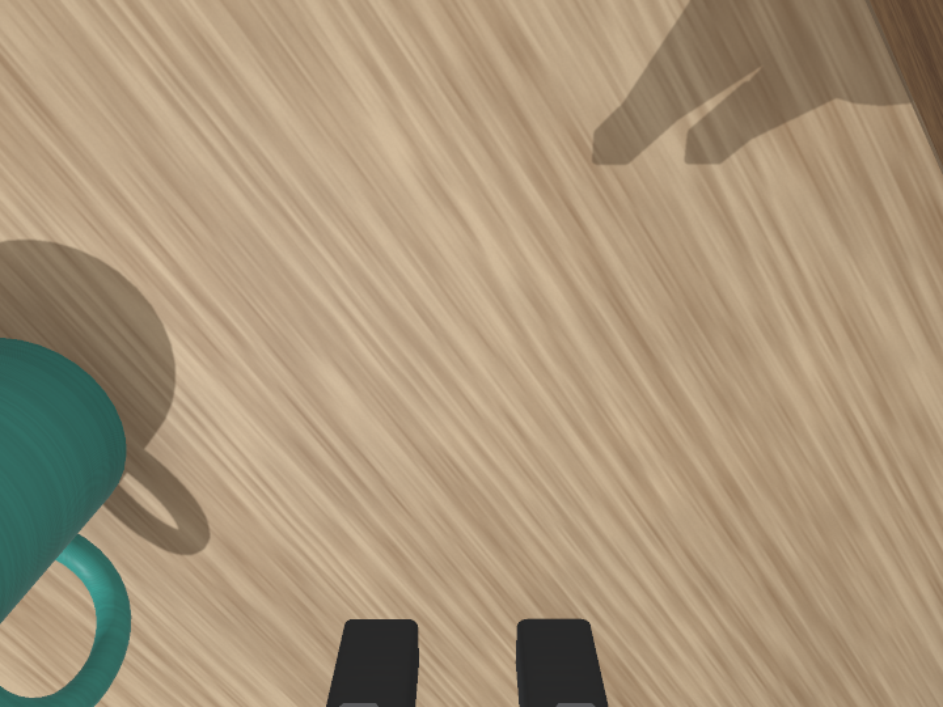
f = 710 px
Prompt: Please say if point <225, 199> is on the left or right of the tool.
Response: left

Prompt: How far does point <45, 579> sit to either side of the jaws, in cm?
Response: 15.5 cm left

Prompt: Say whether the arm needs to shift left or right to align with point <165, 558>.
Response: left

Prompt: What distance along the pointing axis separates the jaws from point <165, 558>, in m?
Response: 0.140 m

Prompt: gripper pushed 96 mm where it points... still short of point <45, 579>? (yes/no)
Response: yes

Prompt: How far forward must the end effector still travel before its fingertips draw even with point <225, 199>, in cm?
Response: 14.2 cm

